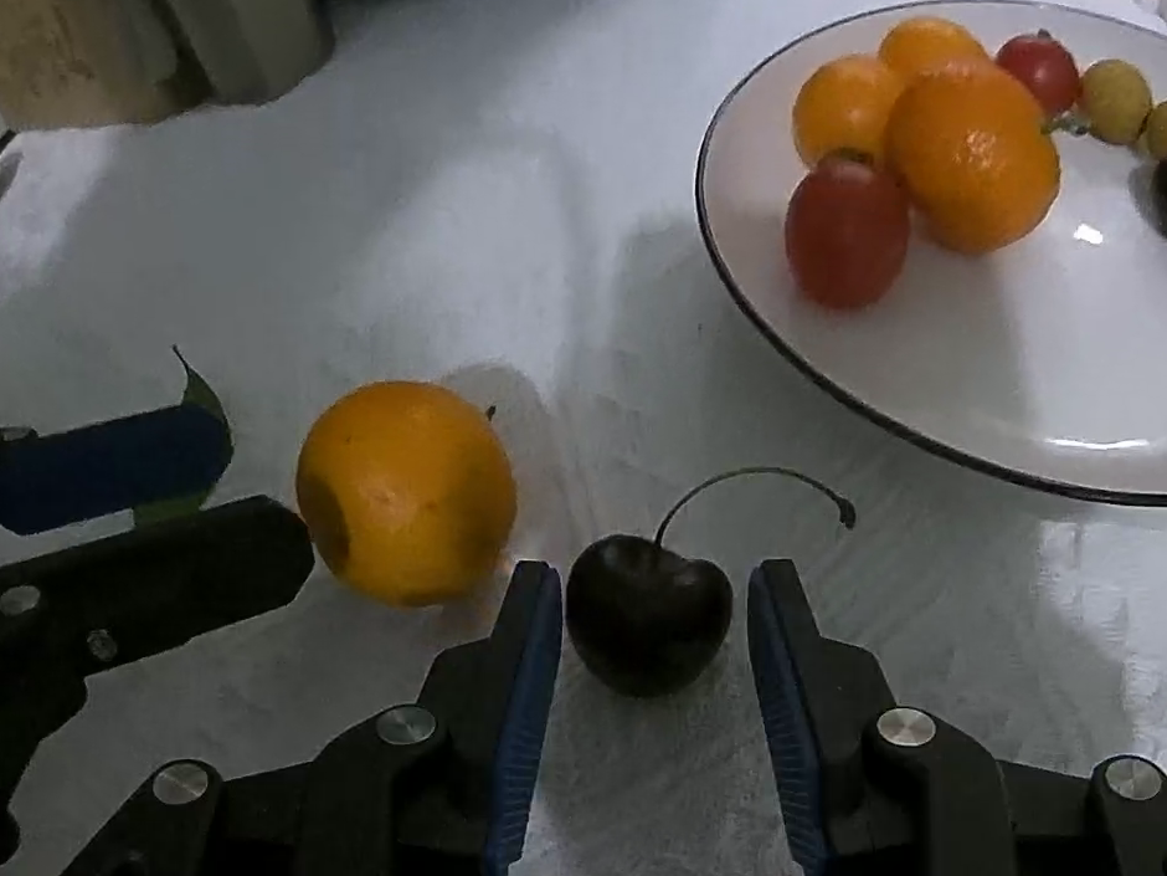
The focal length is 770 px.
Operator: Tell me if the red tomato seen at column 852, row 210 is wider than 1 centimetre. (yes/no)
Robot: yes
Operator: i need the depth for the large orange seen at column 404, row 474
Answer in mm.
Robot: Roughly 124 millimetres.
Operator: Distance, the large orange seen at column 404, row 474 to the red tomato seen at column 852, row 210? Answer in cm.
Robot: Looks like 10.1 centimetres.
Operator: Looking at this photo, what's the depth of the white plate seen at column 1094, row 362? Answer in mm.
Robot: Maybe 148 millimetres.
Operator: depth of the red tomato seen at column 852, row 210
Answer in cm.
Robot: 15.1 centimetres from the camera.
